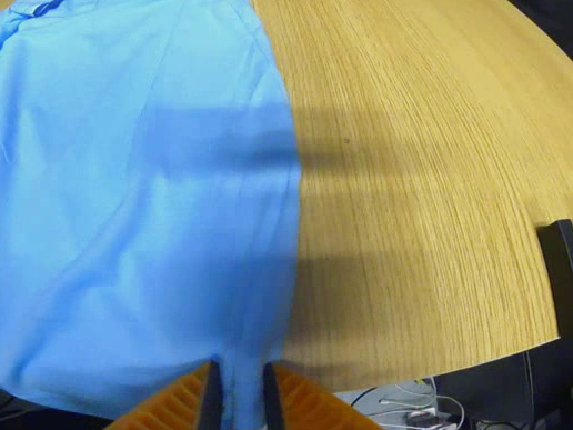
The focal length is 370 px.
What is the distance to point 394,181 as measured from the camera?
0.180m

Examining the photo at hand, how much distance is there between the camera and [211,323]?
0.456 ft

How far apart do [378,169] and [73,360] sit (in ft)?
0.595

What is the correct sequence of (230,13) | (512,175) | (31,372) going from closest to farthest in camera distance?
(31,372) → (512,175) → (230,13)

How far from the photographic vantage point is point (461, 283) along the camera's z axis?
158 mm

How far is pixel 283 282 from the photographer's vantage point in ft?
0.492

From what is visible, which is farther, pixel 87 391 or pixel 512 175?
pixel 512 175

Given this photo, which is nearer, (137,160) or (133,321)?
(133,321)

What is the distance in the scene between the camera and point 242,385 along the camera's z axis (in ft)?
0.426

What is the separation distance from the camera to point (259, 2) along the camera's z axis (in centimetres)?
25.9

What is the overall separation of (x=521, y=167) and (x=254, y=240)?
181 millimetres

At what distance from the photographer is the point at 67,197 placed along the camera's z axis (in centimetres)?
15.7

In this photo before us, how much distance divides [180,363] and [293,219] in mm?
88

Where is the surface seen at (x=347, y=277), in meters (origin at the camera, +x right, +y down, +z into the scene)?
(0.027, 0.031, 0.155)

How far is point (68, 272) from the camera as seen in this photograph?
0.453 ft

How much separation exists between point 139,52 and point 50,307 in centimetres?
19.9

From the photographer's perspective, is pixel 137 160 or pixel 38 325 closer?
pixel 38 325

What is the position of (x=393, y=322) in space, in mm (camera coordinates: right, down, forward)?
(49, 54, 147)

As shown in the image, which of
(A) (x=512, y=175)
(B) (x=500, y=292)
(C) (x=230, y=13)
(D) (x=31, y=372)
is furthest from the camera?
(C) (x=230, y=13)

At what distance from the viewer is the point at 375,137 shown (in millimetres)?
193

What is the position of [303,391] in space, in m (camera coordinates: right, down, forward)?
(0.008, 0.071, 0.114)

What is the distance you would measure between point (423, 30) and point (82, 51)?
28.3 centimetres

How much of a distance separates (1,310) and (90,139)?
0.117 meters
